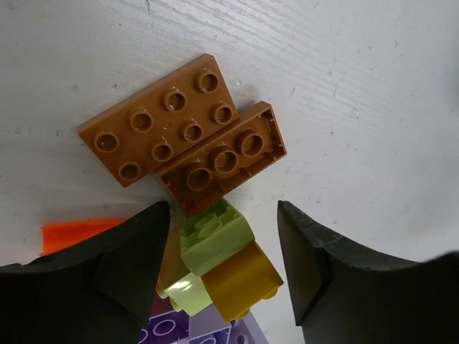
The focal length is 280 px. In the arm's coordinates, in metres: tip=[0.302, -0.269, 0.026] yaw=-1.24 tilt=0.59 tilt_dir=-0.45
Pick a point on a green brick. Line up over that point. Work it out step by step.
Green brick: pixel (217, 233)
Spot straight below the gripper: (220, 206)
Error right in the picture ≈ -0.012 m
Error up in the picture ≈ 0.003 m
Picture right, in the arm's axes = (cos(yaw), sin(yaw)) = (cos(-1.24), sin(-1.24)) = (0.325, -0.946)
Picture up, in the arm's axes = (-sin(yaw), cos(yaw)) = (0.946, 0.325)
Move = error right * picture right + error up * picture up = -0.012 * (0.325, -0.946) + 0.003 * (0.946, 0.325) = (-0.001, 0.012) m
New position = tip + move = (0.302, -0.269) + (-0.001, 0.012) = (0.301, -0.257) m
Distance to move = sqrt((-0.001)^2 + 0.012^2) = 0.012 m
Lined up already (within 0.02 m)? 0.012 < 0.02, so yes
